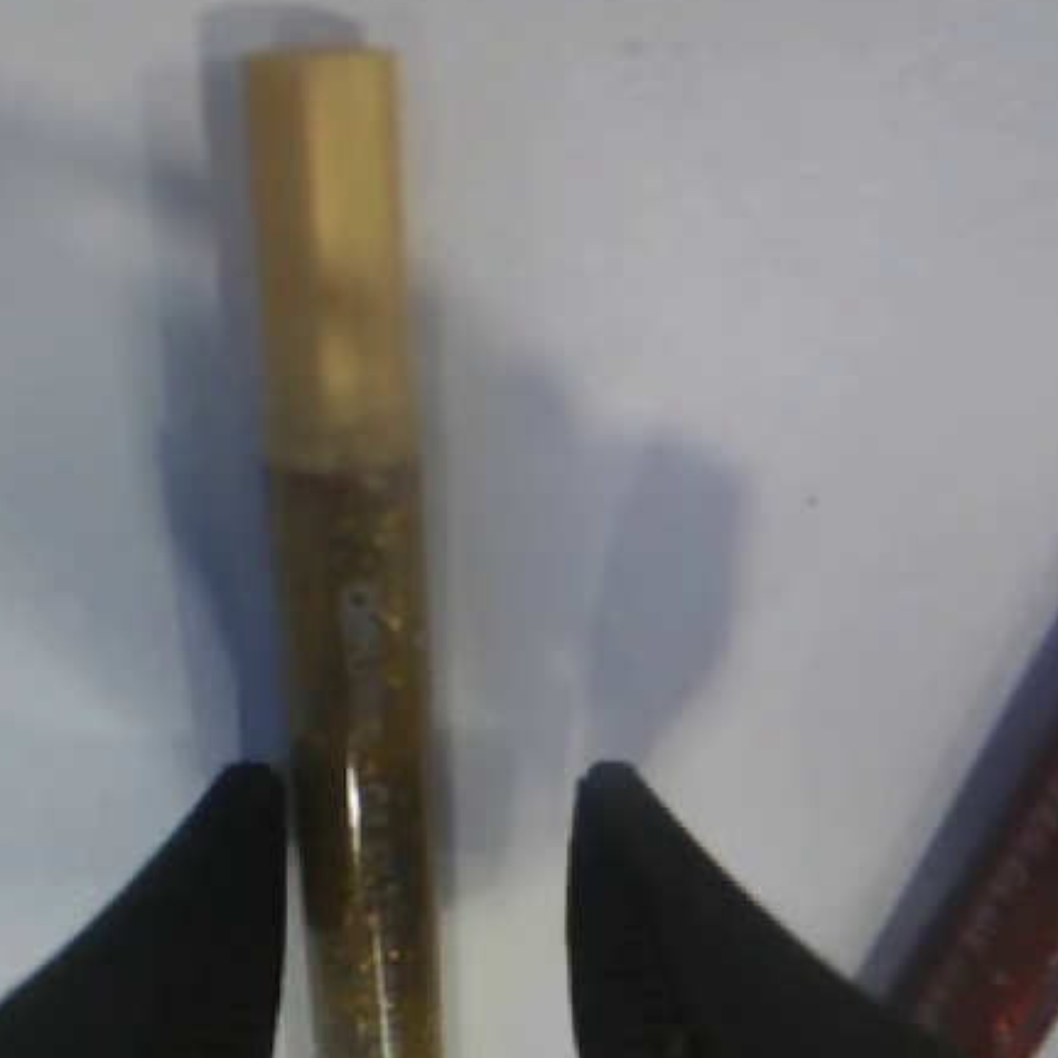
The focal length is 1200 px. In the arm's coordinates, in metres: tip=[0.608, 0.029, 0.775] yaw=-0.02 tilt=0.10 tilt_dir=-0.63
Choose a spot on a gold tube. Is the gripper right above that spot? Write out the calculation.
Gold tube: at (322, 106)
Going straight down, the gripper lands at: (430, 849)
Error right in the picture ≈ -0.009 m
Error up in the picture ≈ 0.071 m
Picture right, in the arm's axes = (cos(yaw), sin(yaw)) = (cos(-0.02), sin(-0.02)) = (1.000, -0.020)
Picture up, in the arm's axes = (-sin(yaw), cos(yaw)) = (0.020, 1.000)
Move = error right × picture right + error up × picture up = -0.009 × (1.000, -0.020) + 0.071 × (0.020, 1.000) = (-0.008, 0.071) m
Goal = tip + move = (0.608, 0.029) + (-0.008, 0.071) = (0.600, 0.100) m
Distance to move = √((-0.008)² + 0.071²) = 0.071 m
Lined up (within 0.02 m)? 0.071 ≥ 0.02, so no
